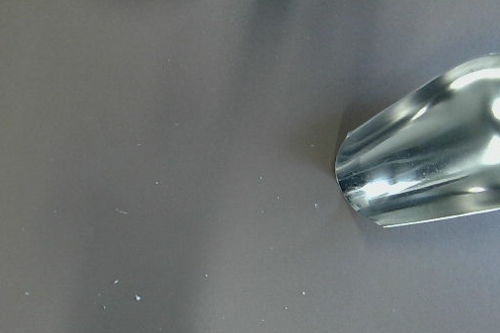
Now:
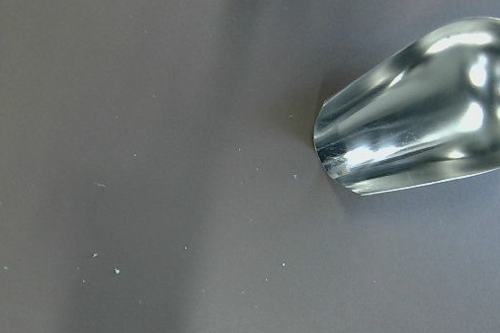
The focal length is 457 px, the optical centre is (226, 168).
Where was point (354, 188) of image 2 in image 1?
[375, 219]
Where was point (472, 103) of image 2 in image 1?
[494, 136]
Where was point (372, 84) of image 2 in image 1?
[395, 117]
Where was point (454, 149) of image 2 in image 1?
[475, 183]
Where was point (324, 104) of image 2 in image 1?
[346, 136]
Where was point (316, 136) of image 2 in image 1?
[338, 168]
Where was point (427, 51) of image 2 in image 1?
[451, 85]
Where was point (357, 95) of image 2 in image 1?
[379, 127]
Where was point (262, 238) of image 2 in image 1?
[282, 267]
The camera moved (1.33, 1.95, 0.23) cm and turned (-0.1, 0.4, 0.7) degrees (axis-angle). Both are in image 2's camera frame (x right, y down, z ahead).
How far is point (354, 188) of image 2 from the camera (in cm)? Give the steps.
In image 1: (375, 219)
Lens distortion: small
With the camera's turn undone = (375, 219) rotated by (0.1, -0.4, -0.7) degrees = (372, 216)
Shift in y = 216 - 188 = 28 px
Pixels from centre = 216 - 168 = 48 px
Depth = (focal length * move down - pixels from centre * move ahead) / shift = (457 * 1.95 - 48 * 0.23) / 28 = (891.15 - 11.04) / 28 = 880.11 / 28 = 31.4 cm
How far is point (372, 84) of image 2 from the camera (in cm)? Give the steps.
In image 1: (395, 117)
Lens distortion: small
With the camera's turn undone = (395, 117) rotated by (0.1, -0.4, -0.7) degrees = (391, 114)
Shift in y = 114 - 84 = 30 px
Pixels from centre = 114 - 168 = -54 px
Depth = (focal length * move down - pixels from centre * move ahead) / shift = (457 * 1.95 - (-54) * 0.23) / 30 = (891.15 - (-12.42)) / 30 = 903.57 / 30 = 30.1 cm
